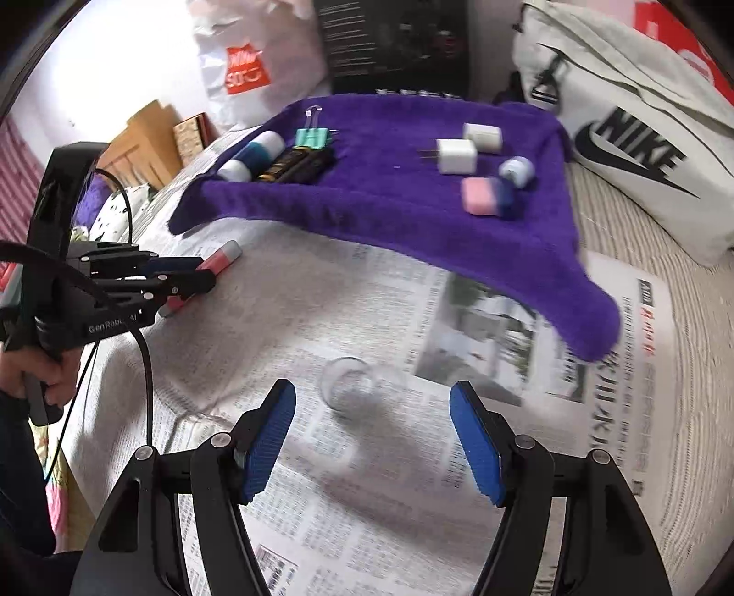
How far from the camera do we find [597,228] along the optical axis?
17.1 cm

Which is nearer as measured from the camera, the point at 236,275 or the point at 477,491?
the point at 477,491

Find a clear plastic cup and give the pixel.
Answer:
(353, 383)

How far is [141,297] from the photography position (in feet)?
0.409

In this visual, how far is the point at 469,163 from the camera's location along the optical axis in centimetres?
19.6

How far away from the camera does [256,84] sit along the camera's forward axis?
283 millimetres

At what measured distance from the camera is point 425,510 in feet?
0.333

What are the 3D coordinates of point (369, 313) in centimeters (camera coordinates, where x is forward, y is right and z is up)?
(16.3, -0.2, -0.1)

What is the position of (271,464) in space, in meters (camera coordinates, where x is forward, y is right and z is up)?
(0.081, -0.034, -0.051)

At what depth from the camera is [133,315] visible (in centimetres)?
11.7

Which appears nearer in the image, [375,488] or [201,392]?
[375,488]

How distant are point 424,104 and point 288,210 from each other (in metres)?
0.205

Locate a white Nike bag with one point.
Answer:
[642, 129]

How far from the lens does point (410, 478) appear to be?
0.366 feet

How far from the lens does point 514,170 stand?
0.592 ft

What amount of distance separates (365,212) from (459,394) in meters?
0.117

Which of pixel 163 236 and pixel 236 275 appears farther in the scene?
pixel 163 236

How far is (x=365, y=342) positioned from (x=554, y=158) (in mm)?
212

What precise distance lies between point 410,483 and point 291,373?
3.39 inches
